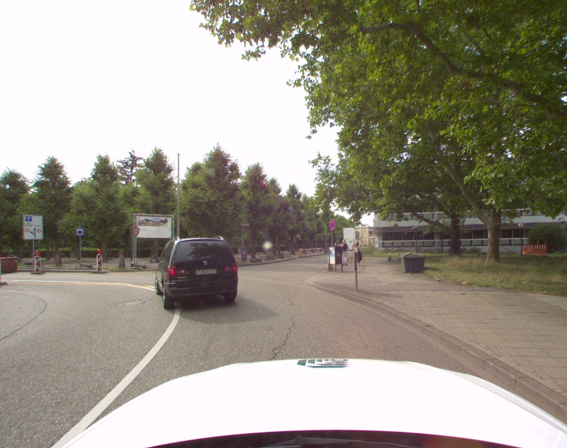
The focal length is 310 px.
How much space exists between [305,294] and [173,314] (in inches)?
139

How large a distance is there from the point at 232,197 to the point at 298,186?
21890mm

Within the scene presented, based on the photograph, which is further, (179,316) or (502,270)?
(502,270)

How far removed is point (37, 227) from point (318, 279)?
2709 cm

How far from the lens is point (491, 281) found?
8732 mm

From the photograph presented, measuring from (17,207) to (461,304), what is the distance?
161ft

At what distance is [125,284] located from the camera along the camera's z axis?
14059 millimetres

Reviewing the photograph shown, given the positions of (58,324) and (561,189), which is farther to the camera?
(58,324)

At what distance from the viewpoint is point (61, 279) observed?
60.3ft

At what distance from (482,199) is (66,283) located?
57.0 feet

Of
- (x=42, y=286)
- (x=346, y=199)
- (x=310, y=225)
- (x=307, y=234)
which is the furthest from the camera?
(x=307, y=234)

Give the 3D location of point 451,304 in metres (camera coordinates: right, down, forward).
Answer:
(3.53, 1.67, 6.14)

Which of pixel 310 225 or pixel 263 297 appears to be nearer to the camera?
pixel 263 297

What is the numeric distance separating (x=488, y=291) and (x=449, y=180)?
16.8m

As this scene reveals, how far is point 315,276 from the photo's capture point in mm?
14045

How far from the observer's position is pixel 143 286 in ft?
43.7

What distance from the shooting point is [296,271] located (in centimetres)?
1782

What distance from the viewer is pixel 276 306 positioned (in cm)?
746

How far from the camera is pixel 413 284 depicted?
30.4ft

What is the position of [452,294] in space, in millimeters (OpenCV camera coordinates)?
(4213, 1723, 7274)

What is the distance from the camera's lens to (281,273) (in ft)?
53.7

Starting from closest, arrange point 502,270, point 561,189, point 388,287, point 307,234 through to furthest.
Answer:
point 561,189, point 388,287, point 502,270, point 307,234

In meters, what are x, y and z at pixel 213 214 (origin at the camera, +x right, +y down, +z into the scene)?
(-5.18, -0.63, 24.57)
